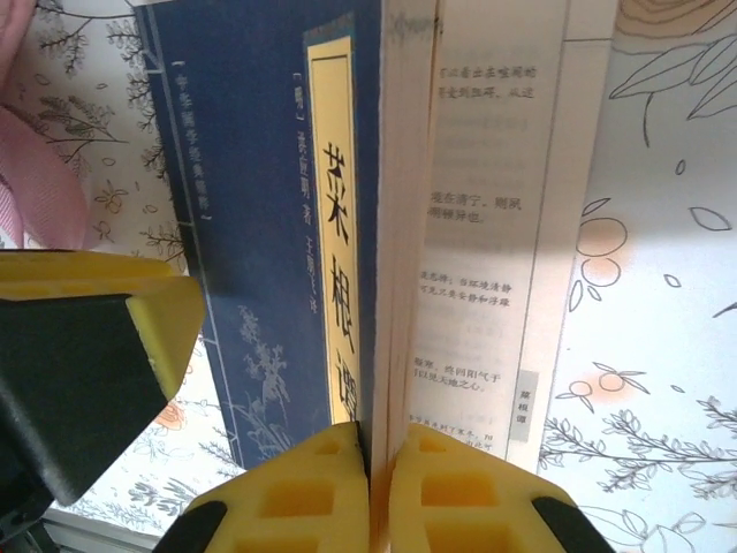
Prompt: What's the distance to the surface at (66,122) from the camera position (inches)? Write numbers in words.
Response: Seven inches.

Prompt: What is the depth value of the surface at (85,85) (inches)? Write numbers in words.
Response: Six inches.

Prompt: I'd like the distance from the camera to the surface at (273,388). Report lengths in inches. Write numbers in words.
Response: Seven inches.

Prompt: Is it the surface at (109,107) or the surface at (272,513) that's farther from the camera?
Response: The surface at (109,107).

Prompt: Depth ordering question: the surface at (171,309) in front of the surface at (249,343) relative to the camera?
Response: Yep.

